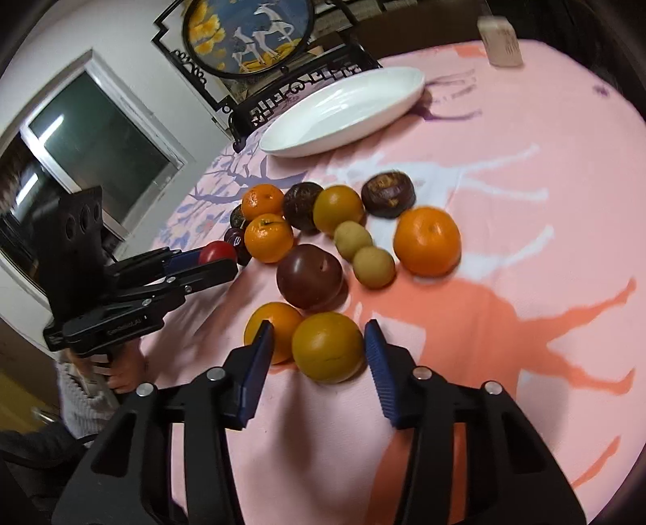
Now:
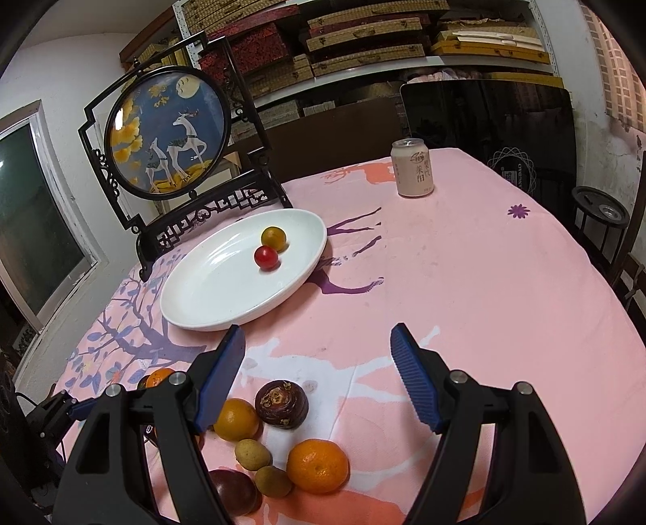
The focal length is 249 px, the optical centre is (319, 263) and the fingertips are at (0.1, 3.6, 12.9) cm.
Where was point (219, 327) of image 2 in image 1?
[323, 148]
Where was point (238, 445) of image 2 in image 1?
[338, 226]
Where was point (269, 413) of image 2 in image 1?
[376, 196]
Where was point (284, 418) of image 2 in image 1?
[392, 199]
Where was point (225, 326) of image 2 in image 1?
[329, 146]
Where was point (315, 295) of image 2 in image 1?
[418, 122]
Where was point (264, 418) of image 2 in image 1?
[370, 204]
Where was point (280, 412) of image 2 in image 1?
[388, 193]
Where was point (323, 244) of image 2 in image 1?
[422, 84]
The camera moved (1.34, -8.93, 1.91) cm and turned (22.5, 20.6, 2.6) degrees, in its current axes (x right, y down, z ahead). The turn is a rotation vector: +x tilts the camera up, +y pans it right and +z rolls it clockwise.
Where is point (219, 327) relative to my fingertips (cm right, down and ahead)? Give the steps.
Same point in image 1: (323, 148)
Lens distortion: too large to triangulate
Depth ≈ 22.9 cm
Right of the camera ≈ -10.0 cm
Down from the camera ≈ 6.4 cm
From the fingertips = (right, down, depth) - fingertips = (-10.0, 6.4, 22.9) - (0.1, 3.6, 12.9) = (-10.1, 2.8, 10.0) cm
Is that point where the fingertips would close? no
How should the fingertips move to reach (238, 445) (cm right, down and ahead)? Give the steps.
Same point in image 1: (338, 226)
Lens distortion: too large to triangulate
Depth ≈ 13.5 cm
Right of the camera ≈ -5.8 cm
Down from the camera ≈ 12.9 cm
From the fingertips = (right, down, depth) - fingertips = (-5.8, 12.9, 13.5) - (0.1, 3.6, 12.9) = (-5.9, 9.3, 0.6) cm
Is that point where the fingertips would close? no
